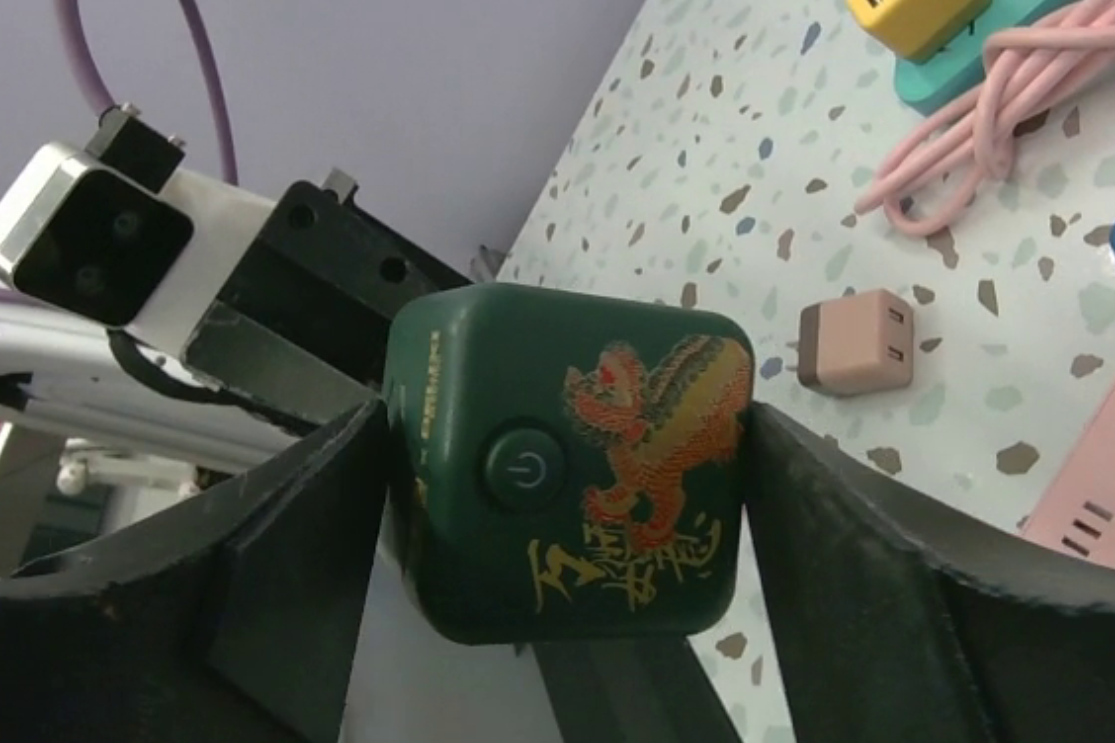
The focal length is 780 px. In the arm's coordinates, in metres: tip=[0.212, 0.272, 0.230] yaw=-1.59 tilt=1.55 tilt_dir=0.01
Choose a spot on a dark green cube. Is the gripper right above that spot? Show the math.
Dark green cube: at (570, 425)
Going straight down, the gripper lands at: (563, 417)
Error right in the picture ≈ 0.022 m
Error up in the picture ≈ -0.017 m
Picture right, in the arm's axes = (cos(yaw), sin(yaw)) = (cos(-1.59), sin(-1.59)) = (-0.019, -1.000)
Picture up, in the arm's axes = (-sin(yaw), cos(yaw)) = (1.000, -0.019)
Move = error right × picture right + error up × picture up = 0.022 × (-0.019, -1.000) + (-0.017) × (1.000, -0.019) = (-0.017, -0.022) m
Goal = tip + move = (0.212, 0.272) + (-0.017, -0.022) = (0.195, 0.250) m
Length of the move = √((-0.017)² + (-0.022)²) = 0.028 m
Lined up (within 0.02 m)? 0.028 ≥ 0.02, so no
